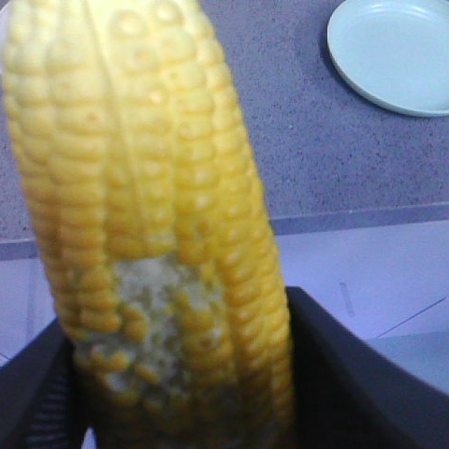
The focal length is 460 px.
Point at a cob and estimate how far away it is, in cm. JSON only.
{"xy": [143, 189], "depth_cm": 7.9}
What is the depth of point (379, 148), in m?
0.51
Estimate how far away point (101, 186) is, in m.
0.08
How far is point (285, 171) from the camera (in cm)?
48.6
